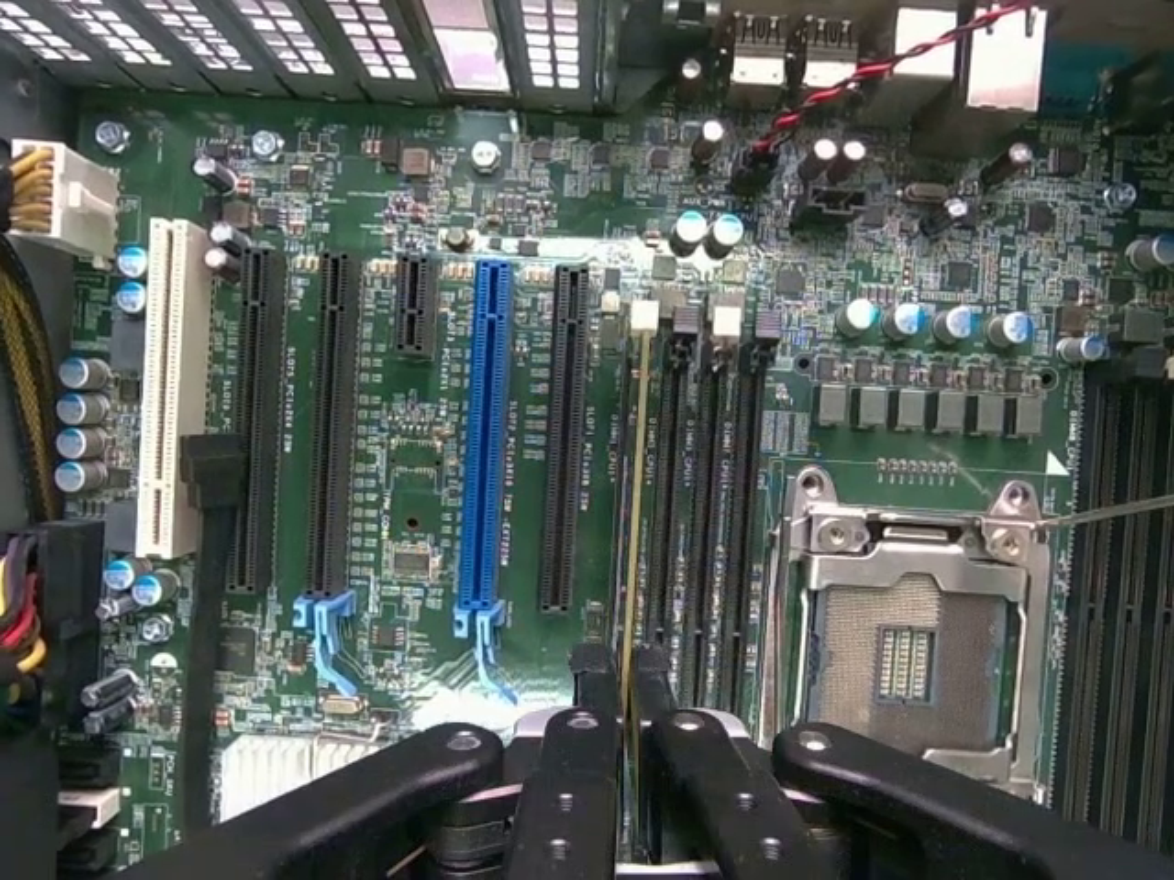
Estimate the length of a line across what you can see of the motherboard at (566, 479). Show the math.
Physical size ≈ 26.9 cm
Opposite edges: (79, 479), (1077, 479)
Size in pixels = 1077 - 79 = 998 px
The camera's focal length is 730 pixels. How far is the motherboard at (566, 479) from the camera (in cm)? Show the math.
Depth = focal length × physical size / size in pixels = 730 × 26.9 / 998 = 19.7 cm
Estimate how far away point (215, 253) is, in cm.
18.4
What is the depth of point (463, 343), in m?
0.195
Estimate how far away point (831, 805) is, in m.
0.096
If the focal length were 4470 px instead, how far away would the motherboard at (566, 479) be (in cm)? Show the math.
Depth = focal length × physical size / size in pixels = 4470 × 26.9 / 998 = 120.5 cm
